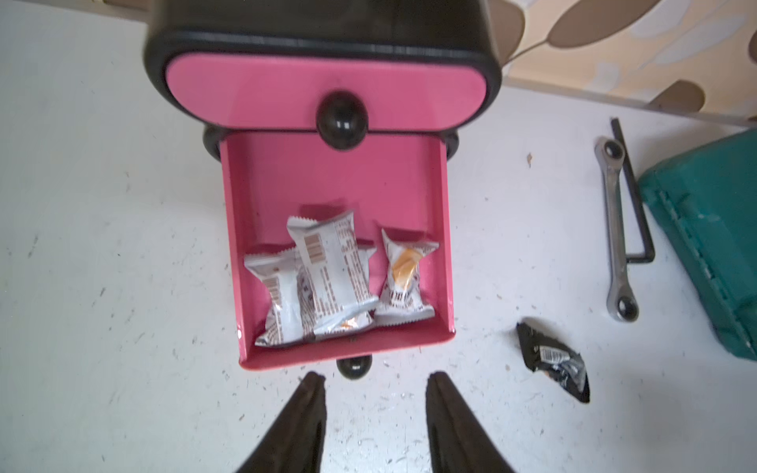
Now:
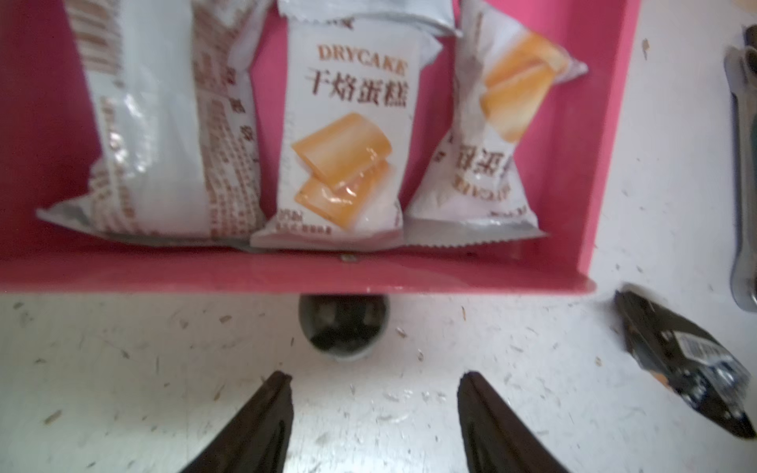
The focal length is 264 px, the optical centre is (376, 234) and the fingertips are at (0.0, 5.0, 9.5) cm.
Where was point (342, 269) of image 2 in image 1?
[350, 344]
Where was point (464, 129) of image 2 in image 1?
[389, 282]
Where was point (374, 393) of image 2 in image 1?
[376, 397]
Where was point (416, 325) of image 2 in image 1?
[394, 359]
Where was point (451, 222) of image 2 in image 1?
[393, 315]
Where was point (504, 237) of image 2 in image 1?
[419, 317]
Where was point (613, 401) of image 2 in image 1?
[519, 390]
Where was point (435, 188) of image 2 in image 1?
[383, 304]
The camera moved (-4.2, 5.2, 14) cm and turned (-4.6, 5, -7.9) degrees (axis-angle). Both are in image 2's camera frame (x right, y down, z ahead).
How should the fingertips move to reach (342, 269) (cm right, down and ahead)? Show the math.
Same point in image 1: (350, 344)
Lens distortion: small, but non-square pixels can throw off triangulation
Depth: about 7.8 cm
Right of the camera = (x - centre x) * depth / focal length = (342 - 376) * 7.8 / 264 = -1.0 cm
Down from the camera = (y - centre y) * depth / focal length = (269 - 234) * 7.8 / 264 = 1.0 cm
From the fingertips = (right, down, depth) - fingertips = (-1.0, 1.0, 7.8) - (0.0, 5.0, 9.5) = (-1.0, -4.0, -1.7) cm
Between the fingers? no
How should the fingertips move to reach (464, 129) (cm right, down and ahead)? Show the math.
Same point in image 1: (389, 282)
Lens distortion: small, but non-square pixels can throw off triangulation
Depth: about 8.7 cm
Right of the camera: about 2.9 cm
Down from the camera: about -3.2 cm
From the fingertips = (right, down, depth) - fingertips = (2.9, -3.2, 8.7) - (0.0, 5.0, 9.5) = (2.9, -8.2, -0.8) cm
Between the fingers? no
